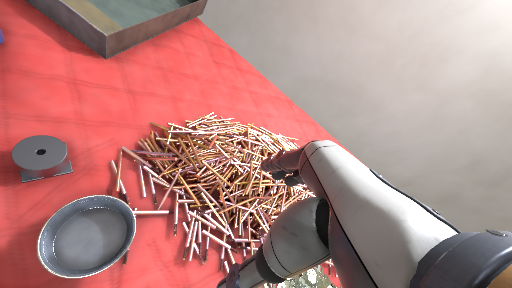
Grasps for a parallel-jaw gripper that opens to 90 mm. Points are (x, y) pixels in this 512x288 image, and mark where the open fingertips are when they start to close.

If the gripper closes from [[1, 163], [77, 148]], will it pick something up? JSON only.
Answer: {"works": true}

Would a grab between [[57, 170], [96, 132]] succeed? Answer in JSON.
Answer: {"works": false, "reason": "finger_hits_object"}

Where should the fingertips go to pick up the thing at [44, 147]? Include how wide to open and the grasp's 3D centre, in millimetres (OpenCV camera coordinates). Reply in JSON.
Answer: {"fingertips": [[6, 165], [77, 154]], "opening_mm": 82, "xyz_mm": [-350, 26, 332]}

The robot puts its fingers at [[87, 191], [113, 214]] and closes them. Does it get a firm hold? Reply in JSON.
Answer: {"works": false, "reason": "slips"}

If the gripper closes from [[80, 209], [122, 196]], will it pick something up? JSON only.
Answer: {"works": false, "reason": "finger_hits_object"}

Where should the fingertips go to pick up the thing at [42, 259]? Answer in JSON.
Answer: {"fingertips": [[66, 281], [100, 218]]}

